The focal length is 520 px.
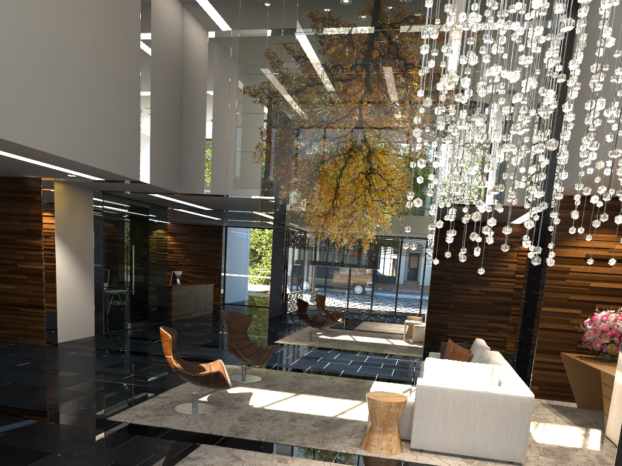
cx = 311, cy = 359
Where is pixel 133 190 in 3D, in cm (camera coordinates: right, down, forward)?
(-323, -307, 954)

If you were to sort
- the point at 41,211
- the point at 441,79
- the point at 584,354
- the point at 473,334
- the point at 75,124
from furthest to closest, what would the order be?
the point at 473,334 > the point at 41,211 > the point at 584,354 > the point at 75,124 > the point at 441,79

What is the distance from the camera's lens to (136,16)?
7716mm

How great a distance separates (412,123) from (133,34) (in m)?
4.30

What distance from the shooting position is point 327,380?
7731 mm

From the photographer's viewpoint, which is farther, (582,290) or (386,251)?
(386,251)

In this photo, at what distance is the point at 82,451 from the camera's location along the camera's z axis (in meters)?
4.48

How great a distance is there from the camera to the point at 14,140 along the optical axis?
5766 mm

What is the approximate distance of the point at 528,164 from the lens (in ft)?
27.0

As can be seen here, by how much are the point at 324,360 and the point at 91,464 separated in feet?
18.3

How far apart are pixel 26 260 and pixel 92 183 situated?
1.72 metres

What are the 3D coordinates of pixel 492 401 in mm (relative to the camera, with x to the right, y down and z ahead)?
(1631, 384, 4711)

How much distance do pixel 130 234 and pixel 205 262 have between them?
764cm

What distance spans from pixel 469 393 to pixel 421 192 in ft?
13.5

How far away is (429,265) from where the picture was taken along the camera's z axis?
8792 mm

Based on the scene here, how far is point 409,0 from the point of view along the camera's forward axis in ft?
24.2

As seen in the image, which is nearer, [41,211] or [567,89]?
[567,89]

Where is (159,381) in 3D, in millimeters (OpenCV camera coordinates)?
(-2041, 314, 7052)

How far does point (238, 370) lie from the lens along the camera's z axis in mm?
8054

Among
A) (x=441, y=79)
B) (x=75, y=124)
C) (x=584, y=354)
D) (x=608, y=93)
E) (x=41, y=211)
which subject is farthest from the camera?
(x=41, y=211)

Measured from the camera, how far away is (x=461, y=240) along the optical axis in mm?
11379

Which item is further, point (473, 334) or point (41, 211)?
point (473, 334)

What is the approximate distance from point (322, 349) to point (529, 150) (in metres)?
6.41
